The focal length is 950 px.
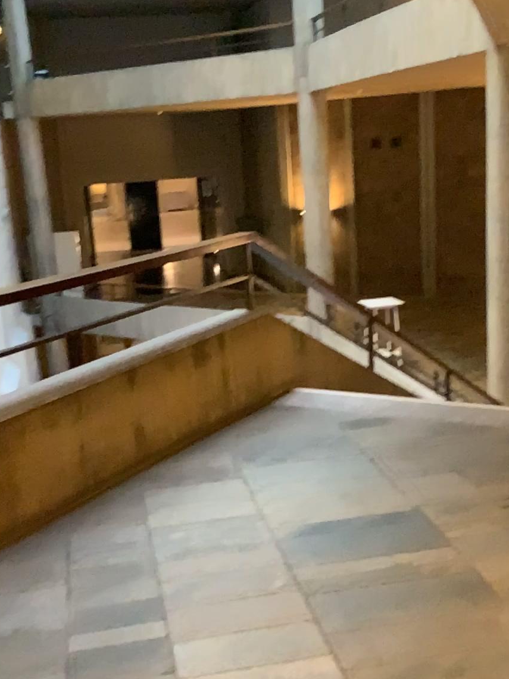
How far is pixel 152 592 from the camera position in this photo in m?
3.17

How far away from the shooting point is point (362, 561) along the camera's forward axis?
10.9ft

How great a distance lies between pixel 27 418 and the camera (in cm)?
380

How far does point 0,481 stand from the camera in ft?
12.0

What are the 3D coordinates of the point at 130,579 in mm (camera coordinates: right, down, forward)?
(-429, 830, 3275)

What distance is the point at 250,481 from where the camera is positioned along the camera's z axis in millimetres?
4128

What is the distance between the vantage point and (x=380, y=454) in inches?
172

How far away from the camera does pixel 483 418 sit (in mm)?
4847

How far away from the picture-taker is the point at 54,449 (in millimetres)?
3928

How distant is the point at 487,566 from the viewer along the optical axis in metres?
3.21

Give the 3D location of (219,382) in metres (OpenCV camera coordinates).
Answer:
(-0.18, 0.23, 4.94)
